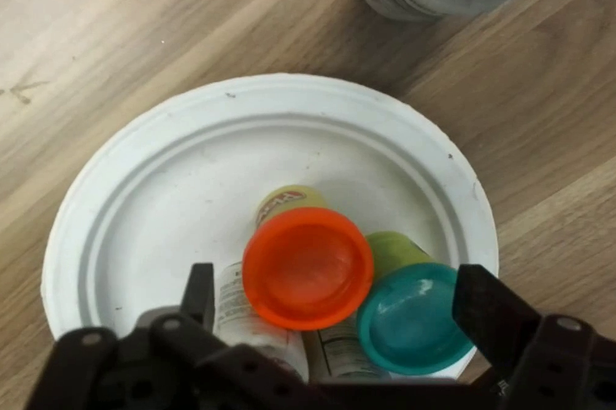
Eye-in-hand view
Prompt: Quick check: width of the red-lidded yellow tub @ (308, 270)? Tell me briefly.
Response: Approximately 2.0 inches.

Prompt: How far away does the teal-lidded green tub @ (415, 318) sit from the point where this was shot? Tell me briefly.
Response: Roughly 7.2 inches from the viewpoint.

